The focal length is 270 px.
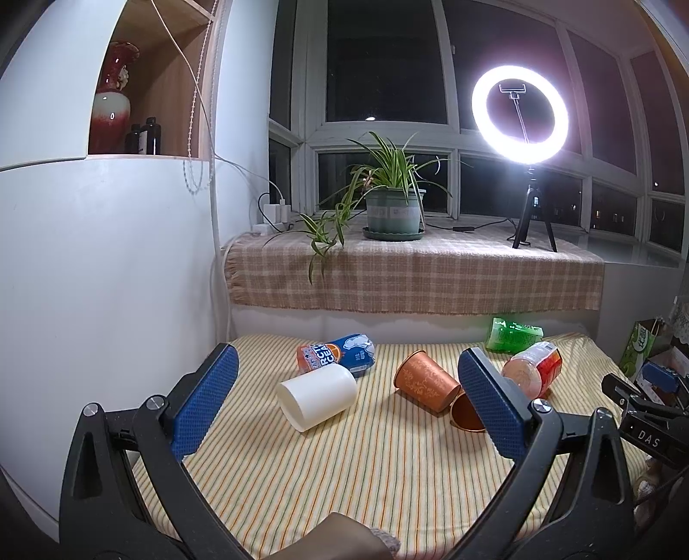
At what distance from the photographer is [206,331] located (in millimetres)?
513

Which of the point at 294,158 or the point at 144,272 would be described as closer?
the point at 144,272

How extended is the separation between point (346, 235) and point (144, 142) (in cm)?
53.3

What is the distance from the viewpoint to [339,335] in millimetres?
569

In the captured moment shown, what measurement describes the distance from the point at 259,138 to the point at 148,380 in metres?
0.696

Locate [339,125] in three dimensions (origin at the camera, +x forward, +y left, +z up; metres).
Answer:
(1.125, 0.028, 0.697)

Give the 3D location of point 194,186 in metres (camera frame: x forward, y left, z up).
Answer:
(0.454, 0.305, 0.174)

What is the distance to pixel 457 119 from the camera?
104.5cm

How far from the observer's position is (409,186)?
0.563 m

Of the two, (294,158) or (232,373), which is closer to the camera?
(232,373)

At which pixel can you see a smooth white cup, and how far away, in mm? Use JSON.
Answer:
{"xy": [318, 397], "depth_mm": 309}

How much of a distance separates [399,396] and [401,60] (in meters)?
1.422

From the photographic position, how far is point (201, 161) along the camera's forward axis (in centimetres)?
46.1

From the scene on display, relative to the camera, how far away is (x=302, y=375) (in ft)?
1.104

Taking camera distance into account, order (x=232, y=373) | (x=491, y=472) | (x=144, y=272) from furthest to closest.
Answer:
(x=144, y=272), (x=491, y=472), (x=232, y=373)

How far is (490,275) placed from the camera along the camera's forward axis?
1.587ft

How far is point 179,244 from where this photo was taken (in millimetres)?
429

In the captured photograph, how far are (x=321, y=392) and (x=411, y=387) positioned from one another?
13.1cm
